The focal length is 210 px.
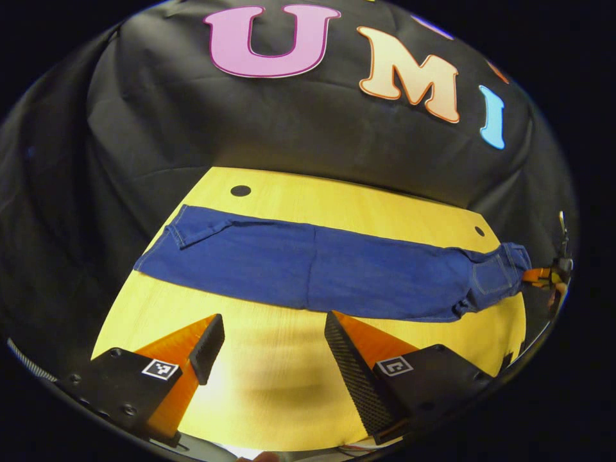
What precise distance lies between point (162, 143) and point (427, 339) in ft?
2.935

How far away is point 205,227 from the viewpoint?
0.395m

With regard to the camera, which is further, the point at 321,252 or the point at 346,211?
the point at 346,211

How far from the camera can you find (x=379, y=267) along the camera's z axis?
1.293 feet

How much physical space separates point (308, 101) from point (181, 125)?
0.371m

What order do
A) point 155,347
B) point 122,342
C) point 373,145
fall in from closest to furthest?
point 155,347 < point 122,342 < point 373,145

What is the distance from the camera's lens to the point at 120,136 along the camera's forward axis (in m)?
0.375

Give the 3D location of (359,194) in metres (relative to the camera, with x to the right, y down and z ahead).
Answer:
(0.156, -0.121, 0.589)

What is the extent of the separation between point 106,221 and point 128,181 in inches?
7.38

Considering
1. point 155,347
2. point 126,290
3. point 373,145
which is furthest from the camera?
point 373,145

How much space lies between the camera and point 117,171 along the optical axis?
0.449 meters

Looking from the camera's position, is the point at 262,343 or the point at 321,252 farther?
the point at 321,252

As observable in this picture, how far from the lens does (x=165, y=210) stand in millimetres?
655

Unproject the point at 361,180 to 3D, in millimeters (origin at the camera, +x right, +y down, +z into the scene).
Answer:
(172, -177, 614)

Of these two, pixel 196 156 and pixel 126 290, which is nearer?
pixel 126 290

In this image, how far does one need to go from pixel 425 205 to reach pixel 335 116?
0.427 meters

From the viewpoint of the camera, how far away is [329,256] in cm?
39.8

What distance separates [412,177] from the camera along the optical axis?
574 millimetres

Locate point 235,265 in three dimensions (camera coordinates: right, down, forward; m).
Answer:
(-0.129, 0.071, 0.348)

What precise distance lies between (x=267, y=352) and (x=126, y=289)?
288 mm

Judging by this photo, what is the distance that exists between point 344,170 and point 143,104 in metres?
0.665

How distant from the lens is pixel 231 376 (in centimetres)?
20.2

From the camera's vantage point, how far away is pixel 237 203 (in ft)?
1.592
